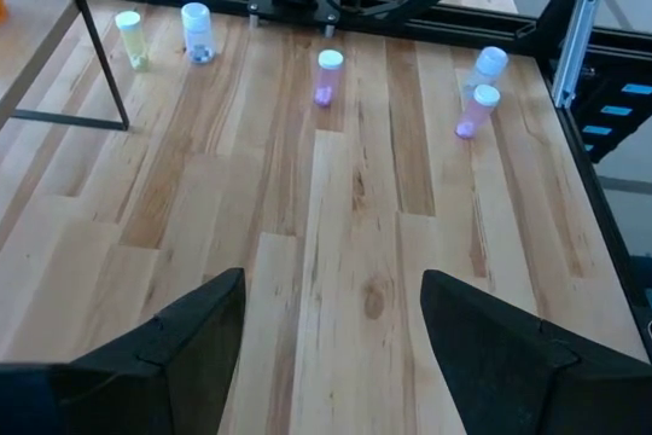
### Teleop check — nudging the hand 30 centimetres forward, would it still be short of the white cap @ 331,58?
yes

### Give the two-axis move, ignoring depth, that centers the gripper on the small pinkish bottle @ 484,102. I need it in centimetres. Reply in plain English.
To point right at the small pinkish bottle @ 484,102, I need to shift 18.2 centimetres to the right and 3.3 centimetres up.

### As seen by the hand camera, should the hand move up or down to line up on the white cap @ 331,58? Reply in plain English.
In the gripper's camera frame, the direction toward the white cap @ 331,58 is up.

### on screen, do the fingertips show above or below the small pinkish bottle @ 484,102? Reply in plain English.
The fingertips appear below the small pinkish bottle @ 484,102 in the photo.

